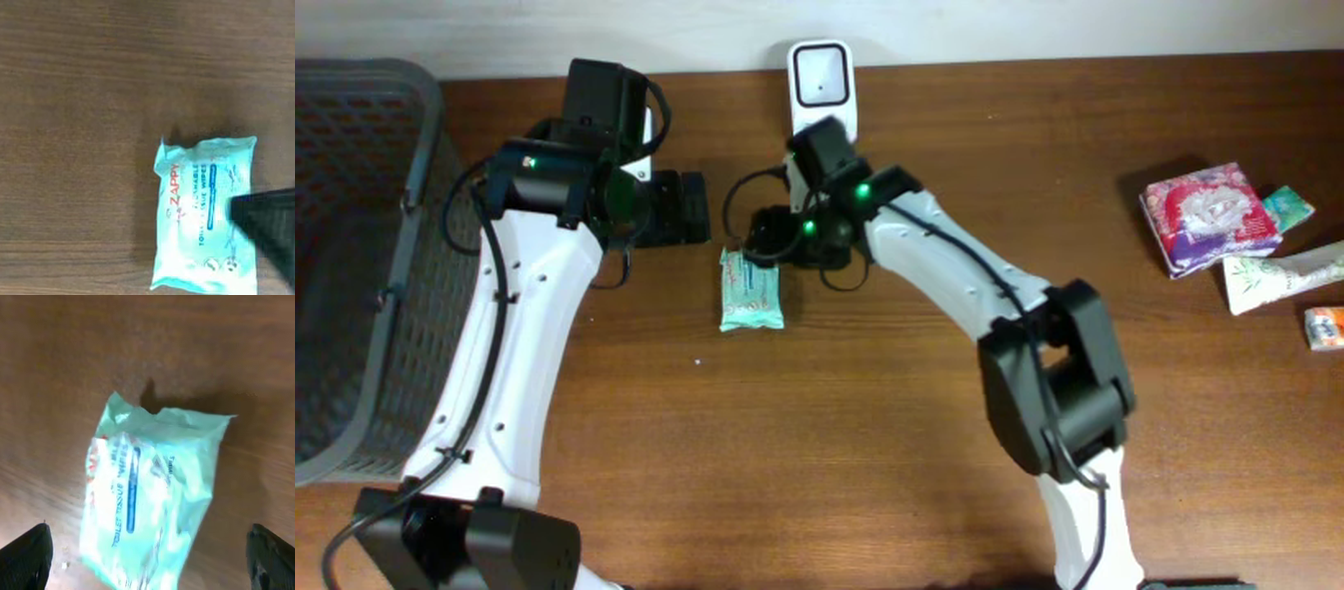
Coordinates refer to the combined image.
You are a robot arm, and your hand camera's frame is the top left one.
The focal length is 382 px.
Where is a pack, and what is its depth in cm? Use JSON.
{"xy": [206, 215], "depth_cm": 28.0}
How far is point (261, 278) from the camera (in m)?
0.32
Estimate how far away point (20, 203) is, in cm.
31.8
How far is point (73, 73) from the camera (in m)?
0.32
